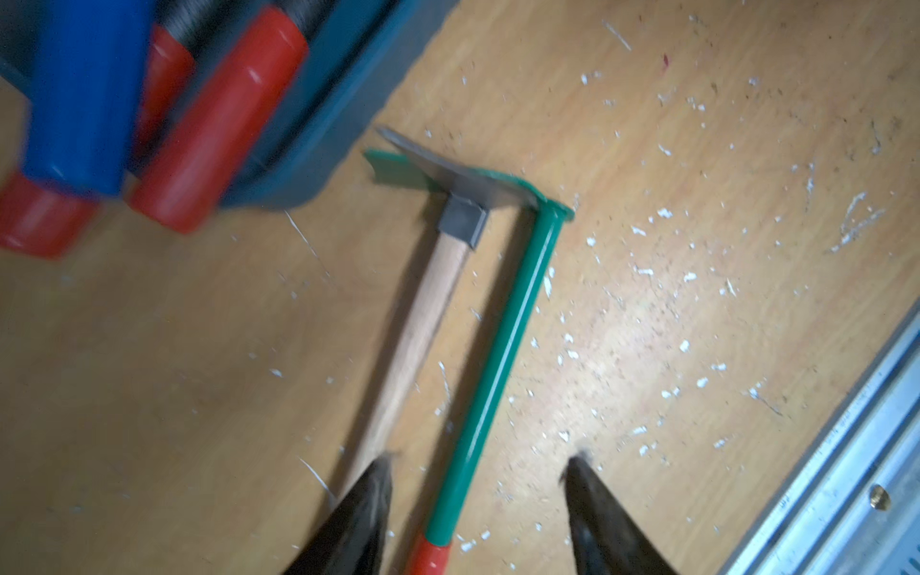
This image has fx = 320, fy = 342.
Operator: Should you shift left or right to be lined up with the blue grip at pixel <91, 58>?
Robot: Left
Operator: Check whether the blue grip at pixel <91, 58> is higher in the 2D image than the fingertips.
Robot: Yes
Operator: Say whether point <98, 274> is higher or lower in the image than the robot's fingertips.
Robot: Higher
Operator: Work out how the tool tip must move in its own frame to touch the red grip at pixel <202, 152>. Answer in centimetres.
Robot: Left by 11.9 centimetres, then up by 7.4 centimetres, then forward by 9.3 centimetres
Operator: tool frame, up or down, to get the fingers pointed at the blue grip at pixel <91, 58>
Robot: Up
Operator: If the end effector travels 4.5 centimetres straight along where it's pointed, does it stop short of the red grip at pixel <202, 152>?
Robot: Yes
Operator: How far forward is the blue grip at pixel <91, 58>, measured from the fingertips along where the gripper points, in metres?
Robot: 0.080 metres
